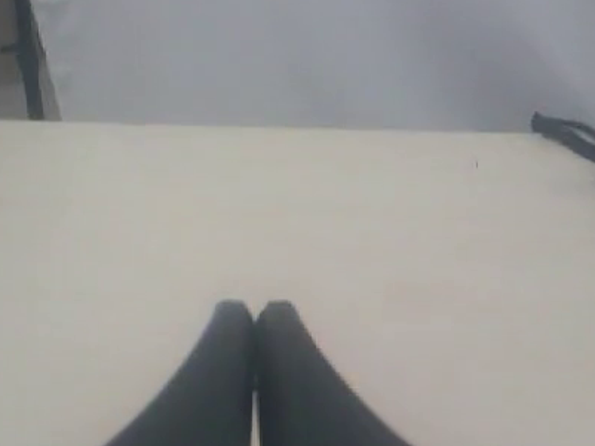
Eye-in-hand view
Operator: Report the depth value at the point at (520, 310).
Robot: The estimated depth of the point at (520, 310) from the camera is 45.0 cm.
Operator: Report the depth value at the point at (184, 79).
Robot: The estimated depth of the point at (184, 79) from the camera is 79.5 cm.
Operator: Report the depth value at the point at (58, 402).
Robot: The estimated depth of the point at (58, 402) from the camera is 36.9 cm.
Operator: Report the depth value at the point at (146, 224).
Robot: The estimated depth of the point at (146, 224) from the camera is 52.1 cm.
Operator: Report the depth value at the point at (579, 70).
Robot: The estimated depth of the point at (579, 70) from the camera is 77.8 cm.
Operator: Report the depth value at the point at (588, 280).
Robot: The estimated depth of the point at (588, 280) from the camera is 48.5 cm.
